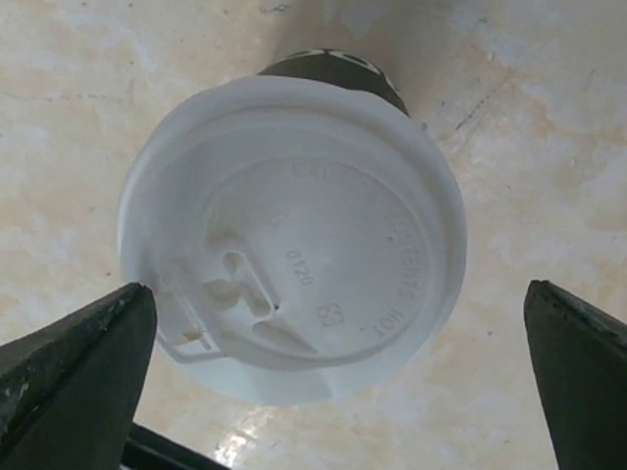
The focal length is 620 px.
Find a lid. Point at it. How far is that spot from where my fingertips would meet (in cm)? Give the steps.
Where the fingertips would meet: at (339, 293), depth ≈ 14.9 cm
Lid: at (294, 213), depth ≈ 14.2 cm
Forward = object depth − fingertip depth = 14.2 − 14.9 = -0.7 cm
Right of the fingertips ≈ -1.0 cm
Down from the fingertips ≈ -1.9 cm
Distance = √(forward² + right² + down²) = √((-0.7)² + (-1.0)² + (-1.9)²) = 2.3 cm
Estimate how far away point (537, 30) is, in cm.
23.7
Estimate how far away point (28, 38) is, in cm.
24.6
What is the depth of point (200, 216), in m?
0.14
